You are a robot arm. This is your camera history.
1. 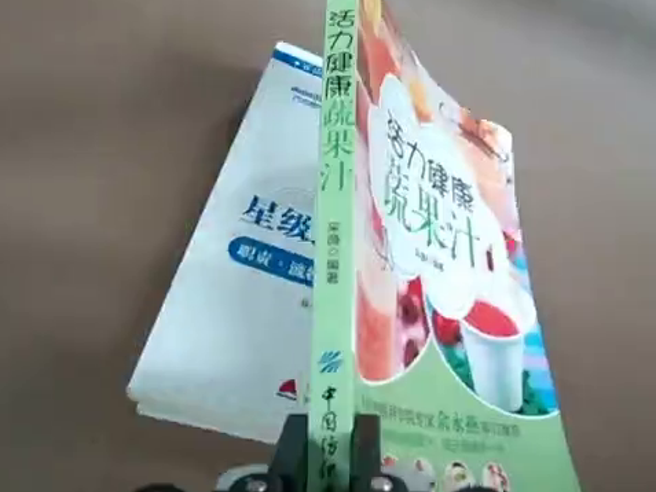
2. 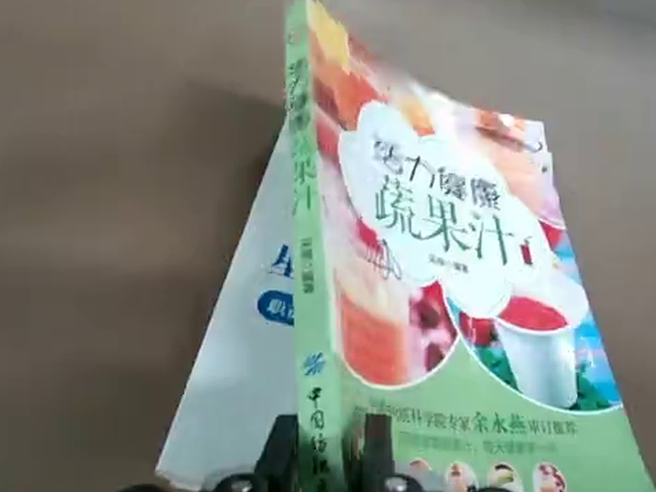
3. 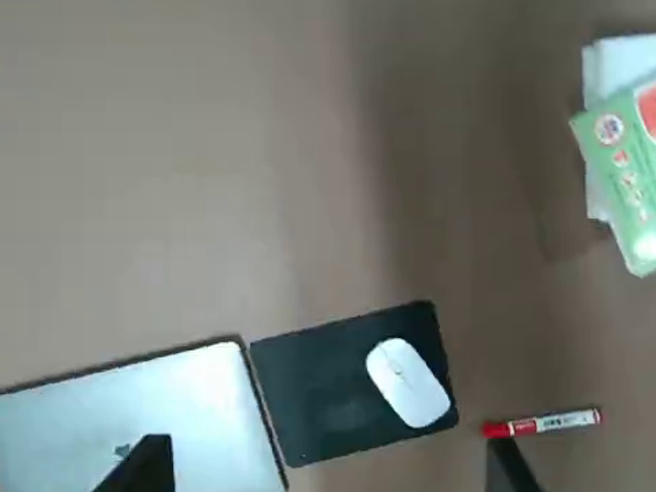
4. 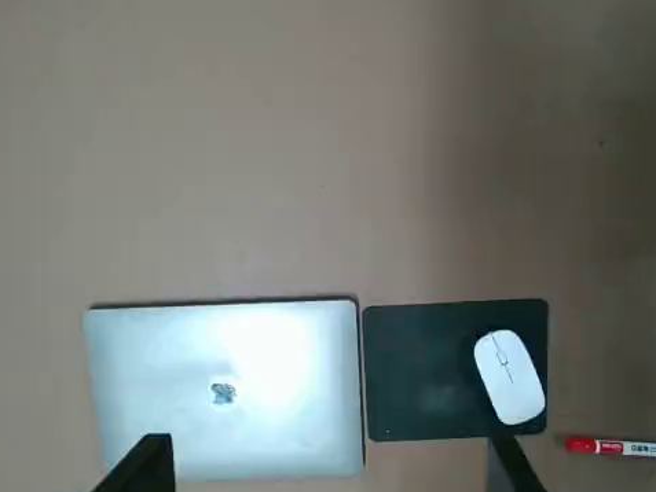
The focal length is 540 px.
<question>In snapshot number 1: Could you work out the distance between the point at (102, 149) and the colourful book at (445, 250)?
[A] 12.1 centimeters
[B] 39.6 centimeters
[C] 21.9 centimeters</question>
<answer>C</answer>
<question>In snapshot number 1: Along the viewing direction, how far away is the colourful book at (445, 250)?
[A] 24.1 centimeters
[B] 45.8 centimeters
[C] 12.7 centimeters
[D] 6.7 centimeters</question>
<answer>A</answer>
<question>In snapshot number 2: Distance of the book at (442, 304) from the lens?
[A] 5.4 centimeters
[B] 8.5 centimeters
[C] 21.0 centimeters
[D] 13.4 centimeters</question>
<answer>C</answer>
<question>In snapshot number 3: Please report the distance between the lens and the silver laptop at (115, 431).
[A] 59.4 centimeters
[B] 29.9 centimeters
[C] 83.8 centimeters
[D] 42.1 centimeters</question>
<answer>A</answer>
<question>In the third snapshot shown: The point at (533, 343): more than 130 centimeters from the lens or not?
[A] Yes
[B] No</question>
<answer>B</answer>
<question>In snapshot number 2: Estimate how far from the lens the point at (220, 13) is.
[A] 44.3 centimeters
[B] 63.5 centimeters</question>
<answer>A</answer>
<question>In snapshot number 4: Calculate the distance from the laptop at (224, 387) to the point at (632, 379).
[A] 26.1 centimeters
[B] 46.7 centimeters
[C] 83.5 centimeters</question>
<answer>B</answer>
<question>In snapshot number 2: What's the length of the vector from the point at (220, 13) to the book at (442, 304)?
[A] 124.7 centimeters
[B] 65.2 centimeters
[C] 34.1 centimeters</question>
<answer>C</answer>
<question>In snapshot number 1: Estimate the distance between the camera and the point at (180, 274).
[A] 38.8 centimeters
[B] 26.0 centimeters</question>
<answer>B</answer>
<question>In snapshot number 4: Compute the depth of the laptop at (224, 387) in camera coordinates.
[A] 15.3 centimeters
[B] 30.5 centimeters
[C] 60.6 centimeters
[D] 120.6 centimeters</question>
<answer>C</answer>
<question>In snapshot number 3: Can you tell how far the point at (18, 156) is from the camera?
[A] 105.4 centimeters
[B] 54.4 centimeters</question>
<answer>B</answer>
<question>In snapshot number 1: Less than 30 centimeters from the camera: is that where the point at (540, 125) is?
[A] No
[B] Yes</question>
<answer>A</answer>
